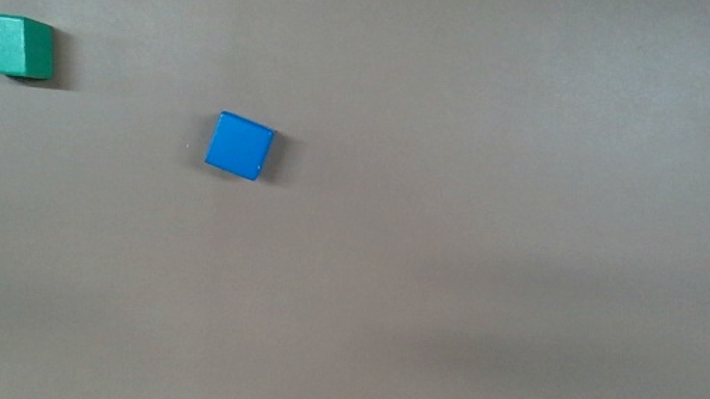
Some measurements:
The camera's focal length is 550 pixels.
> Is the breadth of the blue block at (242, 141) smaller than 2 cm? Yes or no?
no
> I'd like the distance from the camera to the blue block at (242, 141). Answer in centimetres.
50.2 cm
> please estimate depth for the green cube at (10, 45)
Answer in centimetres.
47.5 cm
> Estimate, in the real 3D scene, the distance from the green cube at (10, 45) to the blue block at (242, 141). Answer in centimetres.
21.8 cm
